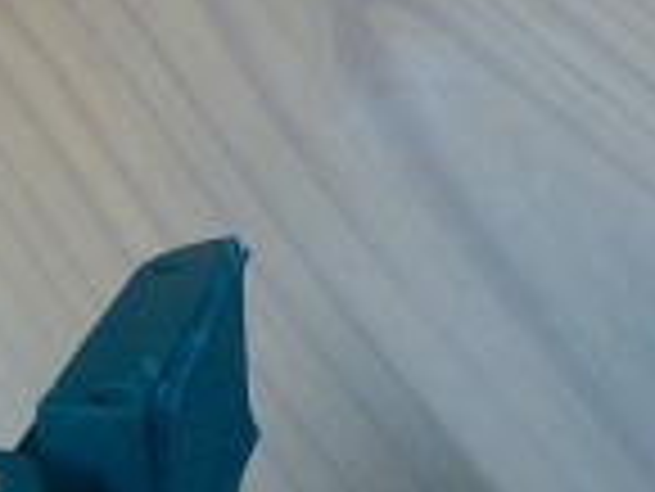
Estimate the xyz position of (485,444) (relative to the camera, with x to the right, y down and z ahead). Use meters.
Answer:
(0.023, 0.029, 0.141)

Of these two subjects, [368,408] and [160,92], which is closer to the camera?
[368,408]

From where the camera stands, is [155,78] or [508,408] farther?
[155,78]

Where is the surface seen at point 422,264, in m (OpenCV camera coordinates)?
(0.015, 0.003, 0.154)

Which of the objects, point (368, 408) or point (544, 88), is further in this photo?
point (544, 88)

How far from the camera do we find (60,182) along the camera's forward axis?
0.163 metres

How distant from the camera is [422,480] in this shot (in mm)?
139

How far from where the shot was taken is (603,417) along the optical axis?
142mm

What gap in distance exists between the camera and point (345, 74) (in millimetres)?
170

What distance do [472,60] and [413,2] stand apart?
1.6 centimetres

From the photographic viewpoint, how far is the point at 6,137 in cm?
16.8

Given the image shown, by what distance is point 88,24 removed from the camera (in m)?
0.177

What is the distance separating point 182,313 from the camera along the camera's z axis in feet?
0.284

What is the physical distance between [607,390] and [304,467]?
1.82 inches

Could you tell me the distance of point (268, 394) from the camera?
0.146 metres

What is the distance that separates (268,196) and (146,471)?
3.57 inches

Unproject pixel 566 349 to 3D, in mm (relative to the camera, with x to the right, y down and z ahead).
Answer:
(36, 16, 146)

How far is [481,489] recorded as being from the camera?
0.453 feet

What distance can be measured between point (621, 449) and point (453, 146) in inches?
2.20

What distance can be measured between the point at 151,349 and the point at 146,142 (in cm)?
9.0
